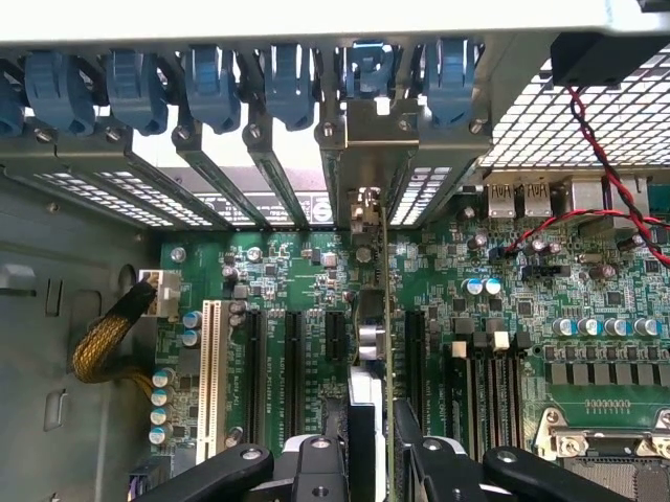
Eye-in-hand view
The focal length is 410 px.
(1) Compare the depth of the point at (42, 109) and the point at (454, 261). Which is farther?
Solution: The point at (454, 261).
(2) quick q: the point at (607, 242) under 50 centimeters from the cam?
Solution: Yes.
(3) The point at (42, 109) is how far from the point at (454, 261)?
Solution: 18.3 centimeters.
